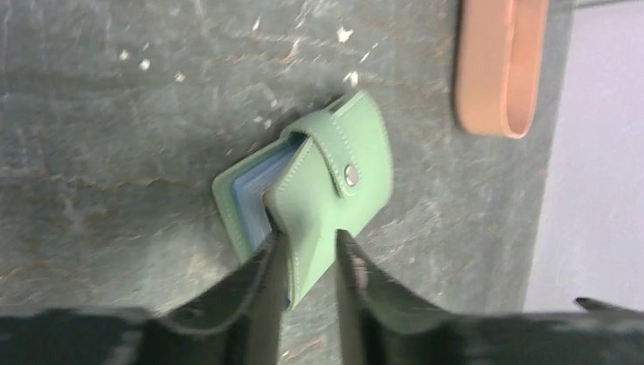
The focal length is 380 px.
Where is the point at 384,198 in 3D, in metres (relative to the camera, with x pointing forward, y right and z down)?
(0.217, 0.035, 0.009)

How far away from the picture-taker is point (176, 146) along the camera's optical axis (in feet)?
0.48

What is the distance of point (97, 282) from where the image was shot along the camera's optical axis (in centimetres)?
13.0

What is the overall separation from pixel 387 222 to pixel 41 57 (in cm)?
21.8

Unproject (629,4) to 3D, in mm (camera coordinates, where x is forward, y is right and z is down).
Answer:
(673, 531, -306)

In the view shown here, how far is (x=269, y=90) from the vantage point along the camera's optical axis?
0.590ft

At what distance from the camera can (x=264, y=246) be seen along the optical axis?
4.82 inches

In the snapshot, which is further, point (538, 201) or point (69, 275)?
point (538, 201)

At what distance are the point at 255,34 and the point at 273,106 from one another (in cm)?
3.2

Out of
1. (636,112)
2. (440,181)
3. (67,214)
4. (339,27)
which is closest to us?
(67,214)

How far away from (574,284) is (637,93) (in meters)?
0.33

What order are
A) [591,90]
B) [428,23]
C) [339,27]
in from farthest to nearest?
[591,90], [428,23], [339,27]

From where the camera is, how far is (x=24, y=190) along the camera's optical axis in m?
0.11

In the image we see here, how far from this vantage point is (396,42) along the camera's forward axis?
25.9 centimetres

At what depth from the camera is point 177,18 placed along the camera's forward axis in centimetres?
14.3

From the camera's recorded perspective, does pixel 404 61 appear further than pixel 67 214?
Yes

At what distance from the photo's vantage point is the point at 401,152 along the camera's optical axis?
0.28 metres

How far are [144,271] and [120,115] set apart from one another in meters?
0.06

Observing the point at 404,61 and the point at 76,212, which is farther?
the point at 404,61

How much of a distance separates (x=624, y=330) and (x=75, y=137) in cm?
14.0

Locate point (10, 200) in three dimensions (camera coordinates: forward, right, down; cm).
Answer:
(10.9, -9.2, 0.5)

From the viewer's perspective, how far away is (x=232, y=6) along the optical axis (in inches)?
6.31
